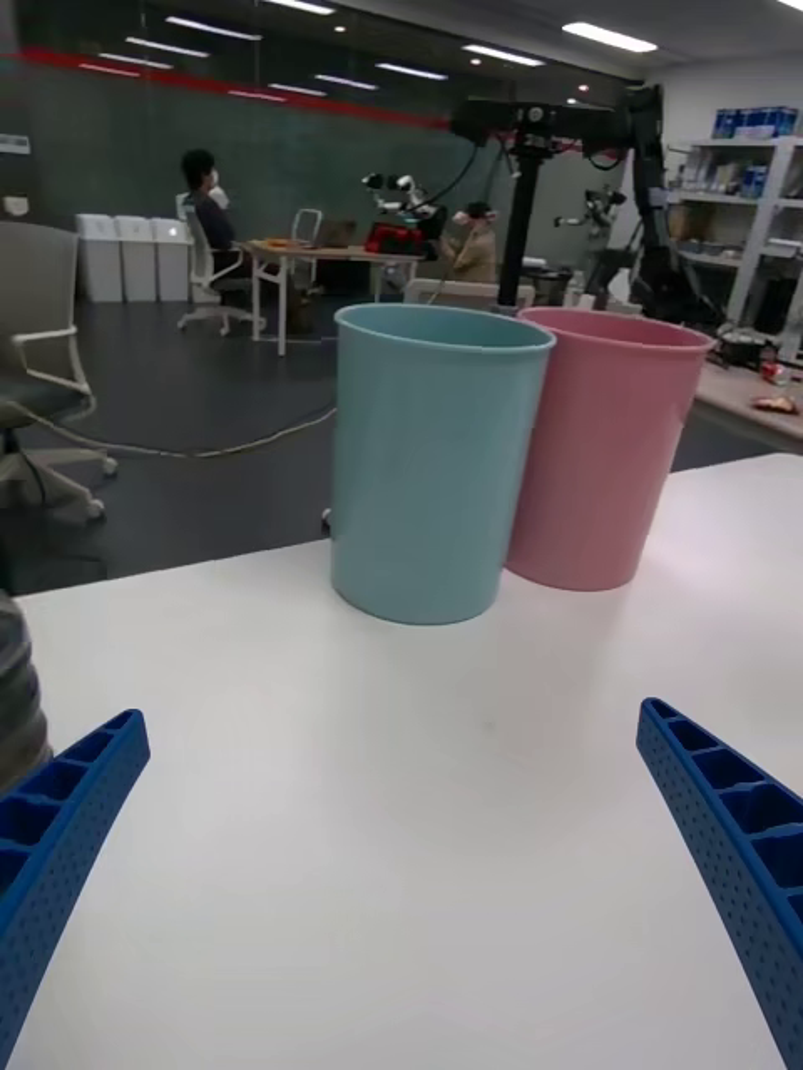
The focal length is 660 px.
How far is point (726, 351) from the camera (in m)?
2.167
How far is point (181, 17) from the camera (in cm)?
576.0
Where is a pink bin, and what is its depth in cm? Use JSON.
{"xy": [611, 413], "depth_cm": 51.4}
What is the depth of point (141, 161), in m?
5.959
